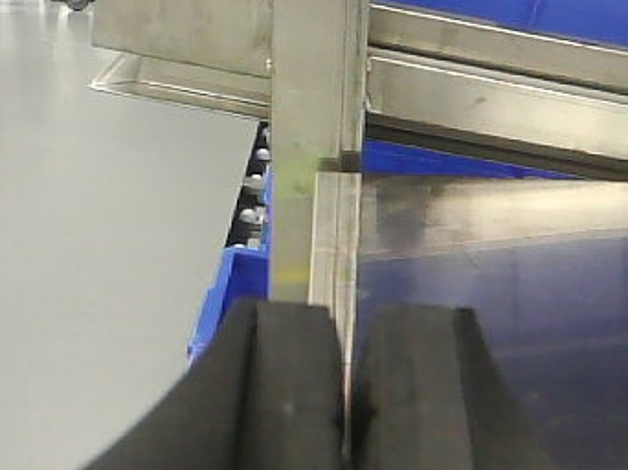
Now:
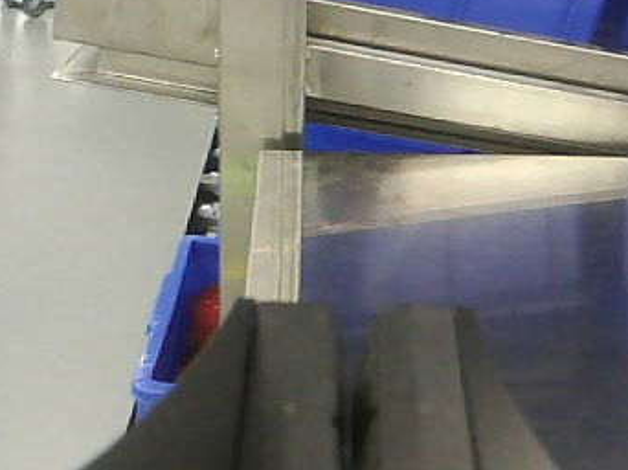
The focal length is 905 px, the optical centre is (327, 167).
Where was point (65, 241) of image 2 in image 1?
[104, 241]
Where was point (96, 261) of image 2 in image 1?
[135, 263]
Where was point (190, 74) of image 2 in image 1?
[239, 85]
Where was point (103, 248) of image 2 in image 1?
[143, 250]
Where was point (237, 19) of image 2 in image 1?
[293, 28]
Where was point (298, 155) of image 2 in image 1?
[356, 178]
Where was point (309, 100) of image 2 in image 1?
[369, 116]
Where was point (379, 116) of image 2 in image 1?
[445, 135]
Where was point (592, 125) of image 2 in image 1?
out of view
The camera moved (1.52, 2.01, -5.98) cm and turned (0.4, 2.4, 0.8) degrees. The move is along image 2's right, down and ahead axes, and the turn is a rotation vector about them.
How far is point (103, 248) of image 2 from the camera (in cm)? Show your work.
Match in image 1: (143, 250)
Lens distortion: small
Corrected for the turn = (143, 250) rotated by (-0.4, -2.4, -0.8) degrees = (104, 260)
Disparity in y = 260 − 248 = 12 px
Pixels from centre = 260 − 167 = 93 px
Depth = (focal length × move down − pixels from centre × move ahead) / disparity = (905 × 2.01 − 93 × (-5.98)) / 12 = (1819.05 − (-556.14)) / 12 = 2375.19 / 12 = 197.9 cm
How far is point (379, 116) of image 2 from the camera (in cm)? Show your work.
Match in image 1: (445, 135)
Lens distortion: small
Corrected for the turn = (445, 135) rotated by (-0.4, -2.4, -0.8) degrees = (406, 140)
Disparity in x = 406 − 379 = 27 px
Pixels from centre = 406 − 327 = 79 px
Depth = (focal length × move right − pixels from centre × move ahead) / disparity = (905 × 1.52 − 79 × (-5.98)) / 27 = (1375.6 − (-472.42)) / 27 = 1848.02 / 27 = 68.4 cm
